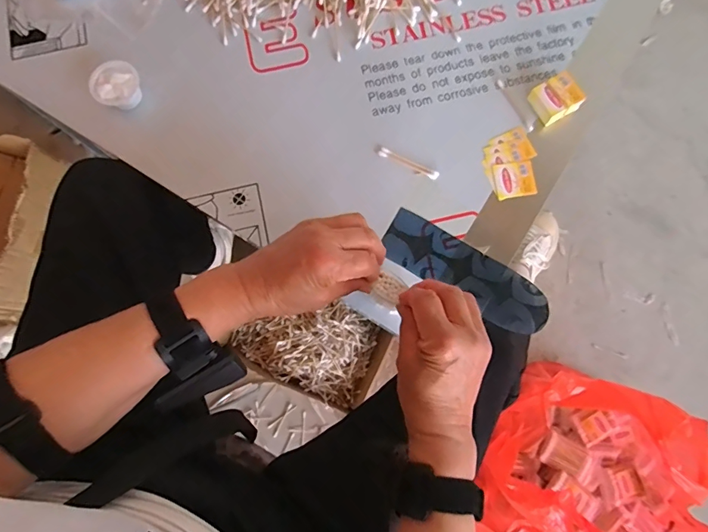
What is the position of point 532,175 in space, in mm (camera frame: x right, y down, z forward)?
(200, -101, 478)

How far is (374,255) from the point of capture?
0.35 meters

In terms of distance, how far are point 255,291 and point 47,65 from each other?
432 millimetres

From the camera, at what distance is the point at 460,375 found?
0.31 m

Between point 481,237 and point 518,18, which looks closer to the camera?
point 481,237

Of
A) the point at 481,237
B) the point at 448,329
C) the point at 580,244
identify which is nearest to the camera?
the point at 448,329

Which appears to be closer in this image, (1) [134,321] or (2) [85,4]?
(1) [134,321]

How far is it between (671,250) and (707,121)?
1.022 ft

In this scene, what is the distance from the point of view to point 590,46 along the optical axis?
0.51 metres

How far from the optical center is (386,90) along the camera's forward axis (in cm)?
50.2

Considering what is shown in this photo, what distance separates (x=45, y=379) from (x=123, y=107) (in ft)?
1.11

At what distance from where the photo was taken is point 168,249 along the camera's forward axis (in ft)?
1.89

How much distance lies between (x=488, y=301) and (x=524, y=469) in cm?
44.0

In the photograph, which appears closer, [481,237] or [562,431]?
[481,237]

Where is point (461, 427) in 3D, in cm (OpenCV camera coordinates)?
(8.1, 12.2, 32.1)

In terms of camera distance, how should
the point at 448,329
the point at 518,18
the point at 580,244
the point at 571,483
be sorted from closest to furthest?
1. the point at 448,329
2. the point at 518,18
3. the point at 571,483
4. the point at 580,244

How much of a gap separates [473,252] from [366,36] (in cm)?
28.9

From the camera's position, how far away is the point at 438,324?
12.29 inches

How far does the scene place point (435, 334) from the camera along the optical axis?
1.015 feet

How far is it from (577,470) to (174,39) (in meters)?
0.87

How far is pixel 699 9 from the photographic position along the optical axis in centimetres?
96.0

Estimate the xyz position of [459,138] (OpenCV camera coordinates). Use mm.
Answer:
(122, -147, 490)

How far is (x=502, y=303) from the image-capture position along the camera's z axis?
1.497 ft
